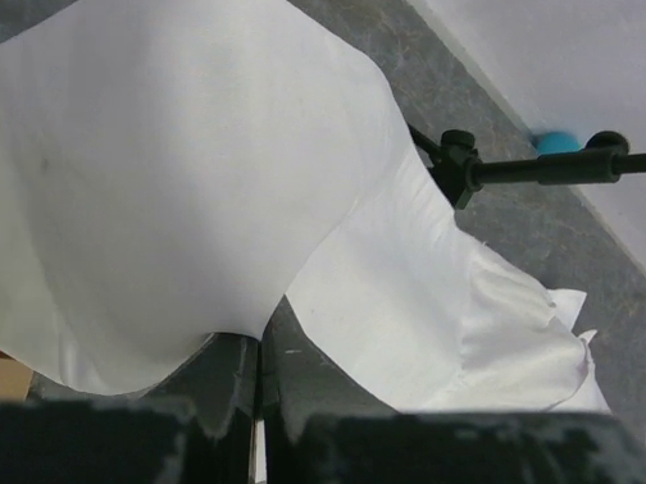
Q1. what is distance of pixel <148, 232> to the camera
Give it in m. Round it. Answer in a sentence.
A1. Pixel <148, 232> lies at roughly 0.13 meters from the camera.

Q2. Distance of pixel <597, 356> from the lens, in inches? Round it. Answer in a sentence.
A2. The distance from the camera to pixel <597, 356> is 28 inches.

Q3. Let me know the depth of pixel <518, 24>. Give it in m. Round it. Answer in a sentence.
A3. The range from the camera to pixel <518, 24> is 0.47 meters.

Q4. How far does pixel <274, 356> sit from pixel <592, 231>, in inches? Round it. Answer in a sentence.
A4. The distance from pixel <592, 231> to pixel <274, 356> is 27 inches.

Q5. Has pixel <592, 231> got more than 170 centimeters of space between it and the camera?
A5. No

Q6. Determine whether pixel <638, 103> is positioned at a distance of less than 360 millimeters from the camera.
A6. No

